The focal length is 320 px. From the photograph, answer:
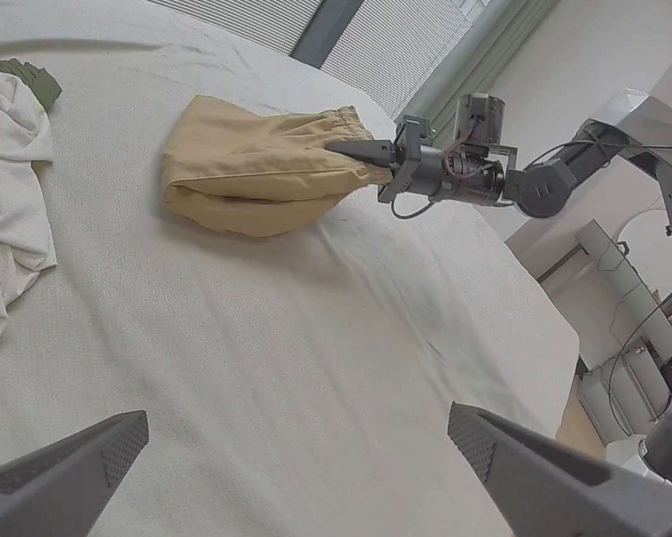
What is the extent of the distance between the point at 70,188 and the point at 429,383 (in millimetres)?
408

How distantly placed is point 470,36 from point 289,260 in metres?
1.836

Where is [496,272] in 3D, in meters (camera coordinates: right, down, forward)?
(0.395, 0.012, 0.766)

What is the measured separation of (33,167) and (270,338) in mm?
258

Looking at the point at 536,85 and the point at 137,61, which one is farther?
the point at 536,85

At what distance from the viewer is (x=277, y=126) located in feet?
1.289

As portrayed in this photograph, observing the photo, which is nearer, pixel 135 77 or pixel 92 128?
pixel 92 128

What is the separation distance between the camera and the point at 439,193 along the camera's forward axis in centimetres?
36.9

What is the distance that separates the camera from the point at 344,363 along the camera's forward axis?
29.7cm

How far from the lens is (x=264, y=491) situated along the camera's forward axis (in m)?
0.180

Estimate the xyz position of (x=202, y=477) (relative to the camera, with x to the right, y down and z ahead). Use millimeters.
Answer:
(-75, 126, 163)

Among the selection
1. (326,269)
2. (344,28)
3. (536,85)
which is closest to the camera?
(326,269)

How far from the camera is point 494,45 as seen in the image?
4.969ft

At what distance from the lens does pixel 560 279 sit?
2.061 m

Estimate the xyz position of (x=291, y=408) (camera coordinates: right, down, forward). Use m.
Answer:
(-0.032, 0.106, 0.234)

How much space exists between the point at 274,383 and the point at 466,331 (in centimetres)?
33.6

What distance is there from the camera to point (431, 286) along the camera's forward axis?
493 millimetres

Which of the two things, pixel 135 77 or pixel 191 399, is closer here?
pixel 191 399

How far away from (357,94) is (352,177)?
1.240 meters

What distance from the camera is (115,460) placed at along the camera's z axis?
0.068 m

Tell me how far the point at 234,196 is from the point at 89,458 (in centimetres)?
26.2

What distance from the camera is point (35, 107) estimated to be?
7.87 inches

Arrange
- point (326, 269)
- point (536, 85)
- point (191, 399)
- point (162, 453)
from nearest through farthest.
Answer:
1. point (162, 453)
2. point (191, 399)
3. point (326, 269)
4. point (536, 85)
